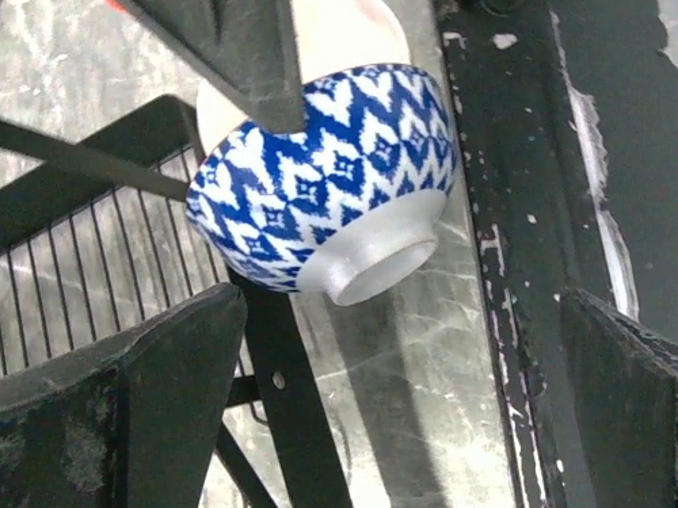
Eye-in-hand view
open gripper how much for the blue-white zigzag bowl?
Maybe 10.2 centimeters.
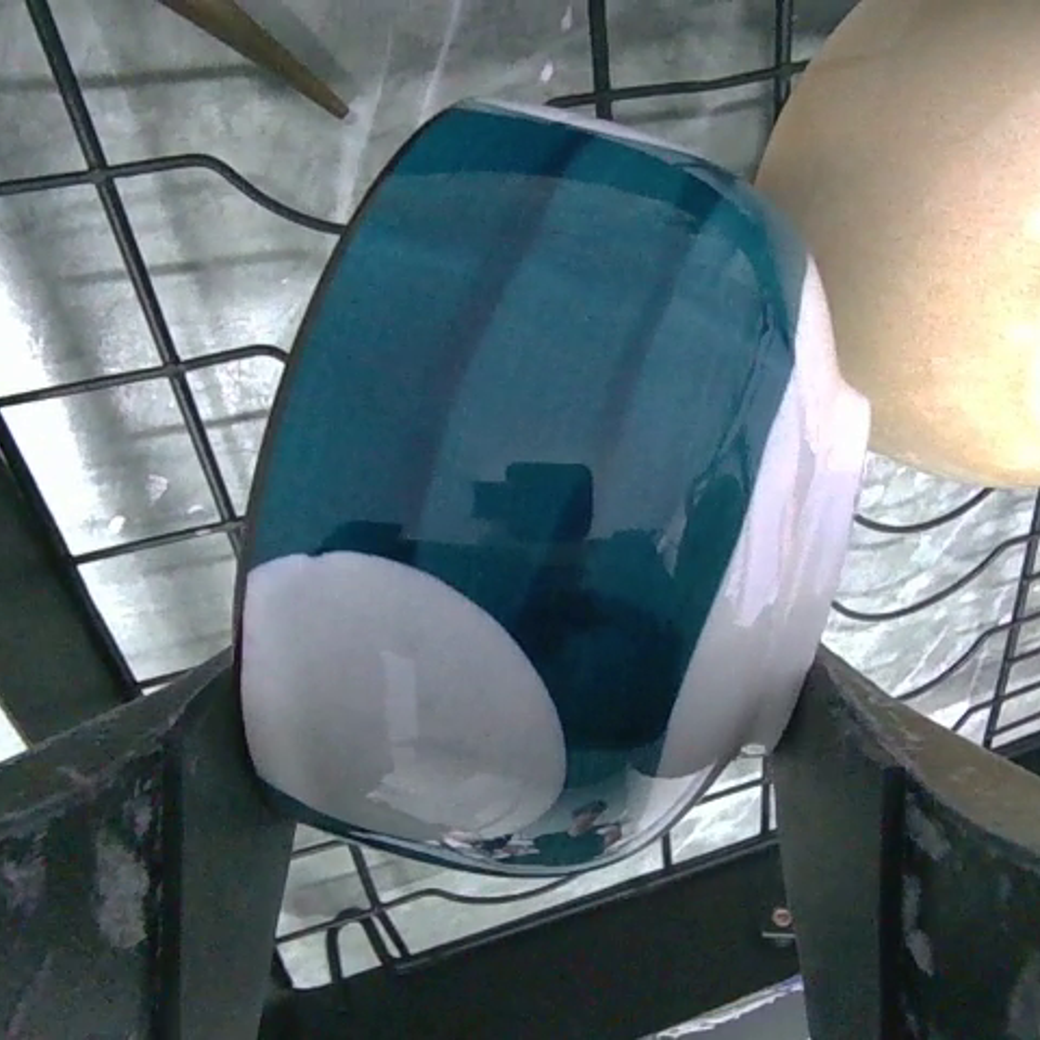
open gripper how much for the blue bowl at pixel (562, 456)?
Maybe 6.7 centimeters.
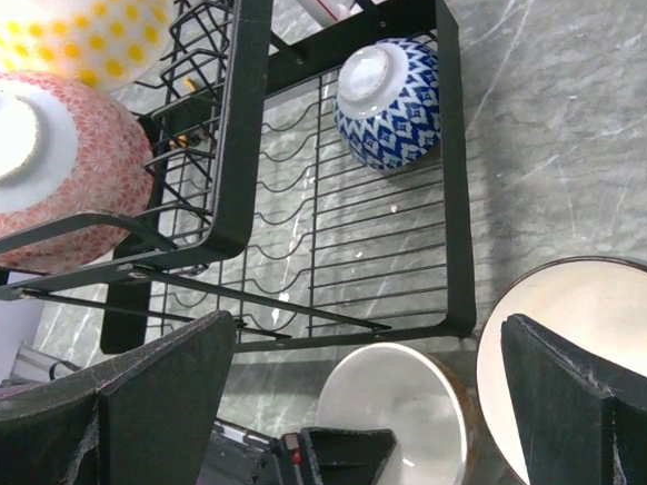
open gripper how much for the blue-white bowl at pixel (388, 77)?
Maybe 8.6 centimeters.
